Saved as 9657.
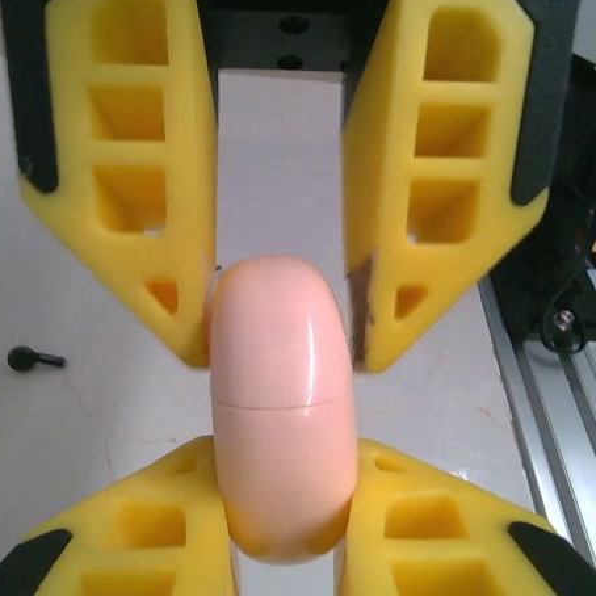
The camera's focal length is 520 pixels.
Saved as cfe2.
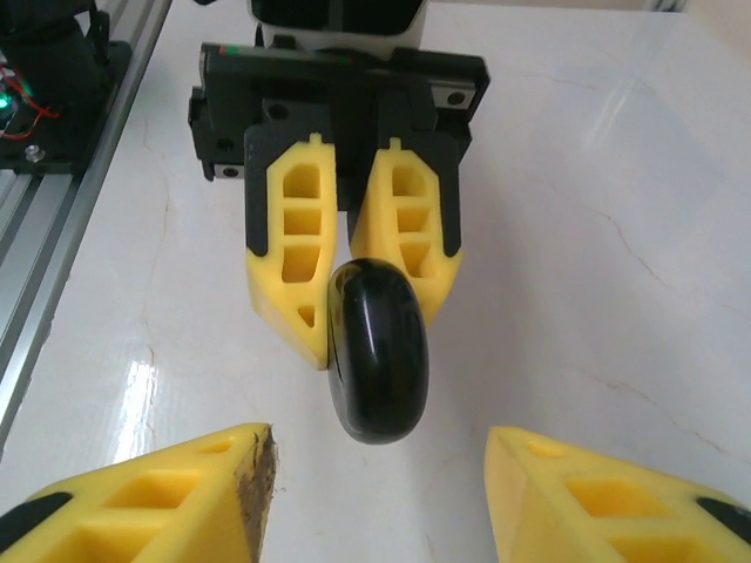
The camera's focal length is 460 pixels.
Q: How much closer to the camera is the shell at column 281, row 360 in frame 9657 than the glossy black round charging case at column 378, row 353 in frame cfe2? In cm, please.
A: 4.0
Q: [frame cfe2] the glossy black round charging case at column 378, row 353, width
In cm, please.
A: 2.5
